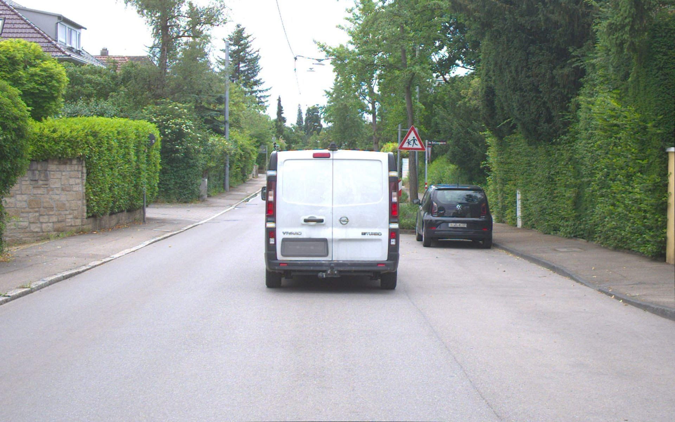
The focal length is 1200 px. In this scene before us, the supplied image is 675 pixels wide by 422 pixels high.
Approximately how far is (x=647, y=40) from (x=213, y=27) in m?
39.2

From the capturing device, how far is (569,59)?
28.7 metres

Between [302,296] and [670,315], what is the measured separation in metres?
4.57

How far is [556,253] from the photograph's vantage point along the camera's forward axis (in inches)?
939

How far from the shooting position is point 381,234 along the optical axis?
1567cm

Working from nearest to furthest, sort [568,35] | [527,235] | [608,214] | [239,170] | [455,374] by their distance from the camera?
1. [455,374]
2. [608,214]
3. [568,35]
4. [527,235]
5. [239,170]

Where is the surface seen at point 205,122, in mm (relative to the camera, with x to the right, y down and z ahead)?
(-6448, -4184, 59962)

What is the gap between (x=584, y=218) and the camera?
28396 mm

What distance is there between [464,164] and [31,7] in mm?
25275

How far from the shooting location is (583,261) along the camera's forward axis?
71.1 feet

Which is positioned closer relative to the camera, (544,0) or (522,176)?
(544,0)

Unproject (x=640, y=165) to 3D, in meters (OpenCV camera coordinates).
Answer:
(5.73, -0.78, 22.60)

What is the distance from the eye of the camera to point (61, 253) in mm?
23116

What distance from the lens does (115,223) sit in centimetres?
3399

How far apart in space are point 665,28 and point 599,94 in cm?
522

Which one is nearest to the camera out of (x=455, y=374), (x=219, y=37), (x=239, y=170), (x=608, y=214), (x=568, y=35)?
(x=455, y=374)

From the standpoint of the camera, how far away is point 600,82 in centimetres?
2685

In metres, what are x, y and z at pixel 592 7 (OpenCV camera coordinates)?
(6.09, -4.69, 28.55)

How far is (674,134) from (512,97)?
11.3m

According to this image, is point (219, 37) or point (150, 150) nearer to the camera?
point (150, 150)

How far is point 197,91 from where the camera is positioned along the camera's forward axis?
195ft

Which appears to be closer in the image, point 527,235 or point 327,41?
point 527,235

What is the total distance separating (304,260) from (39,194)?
15181mm
